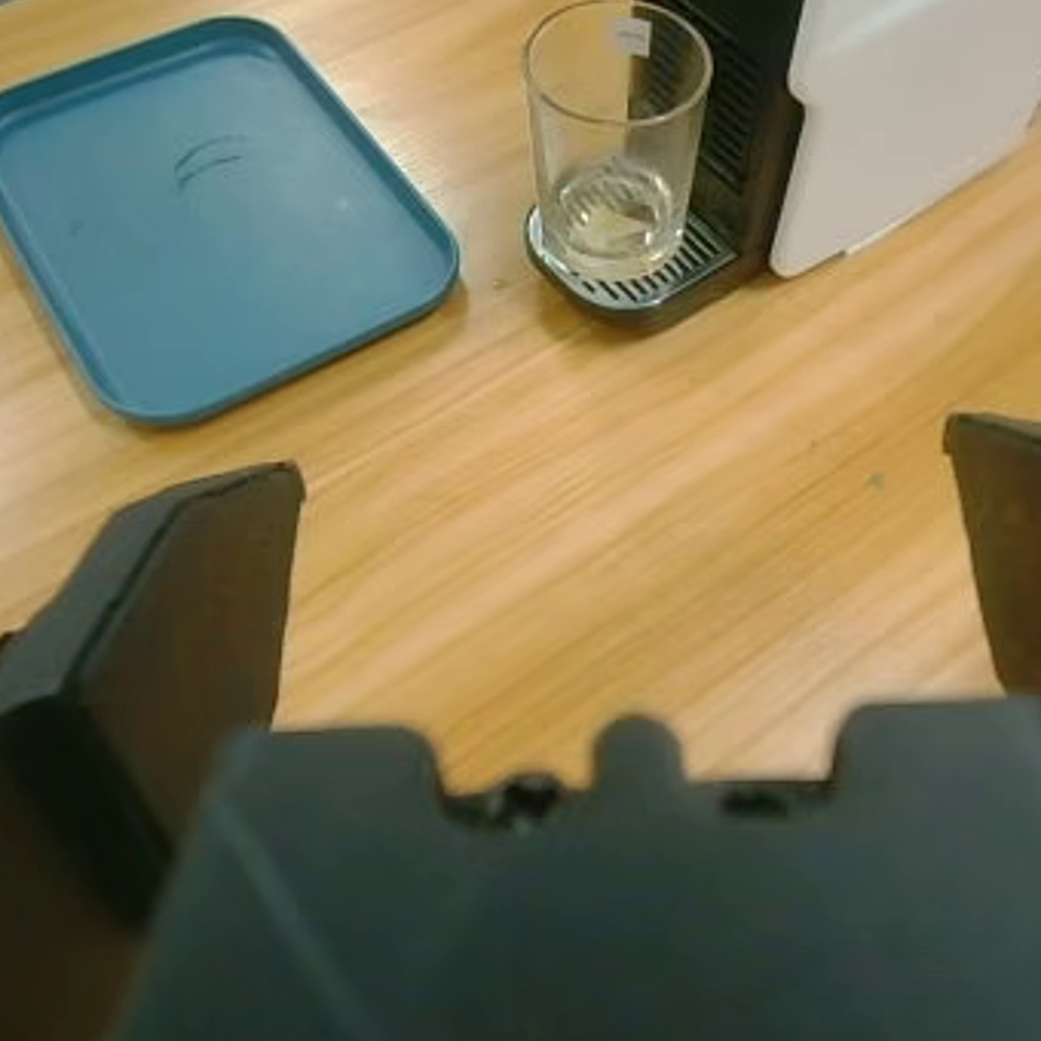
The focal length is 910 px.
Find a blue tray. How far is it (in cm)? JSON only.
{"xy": [212, 231], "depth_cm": 43.1}
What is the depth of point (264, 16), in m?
0.51
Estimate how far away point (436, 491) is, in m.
0.38
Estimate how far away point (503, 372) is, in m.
0.41
